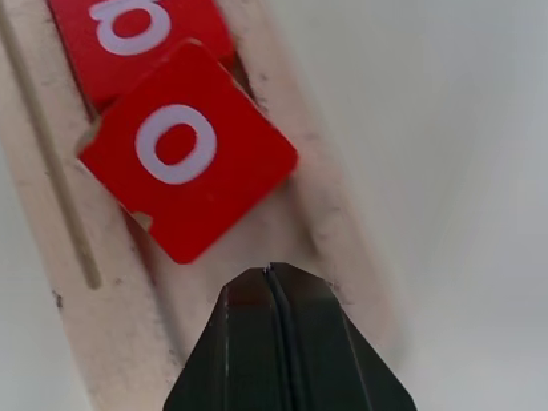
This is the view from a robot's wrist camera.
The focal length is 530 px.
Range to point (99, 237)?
I'd estimate 10.3 cm.

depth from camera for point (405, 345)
I'd estimate 11.2 cm.

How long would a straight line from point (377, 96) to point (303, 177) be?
Looks like 2.9 cm.

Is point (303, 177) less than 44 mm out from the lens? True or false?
False.

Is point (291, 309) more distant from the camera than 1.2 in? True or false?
True.

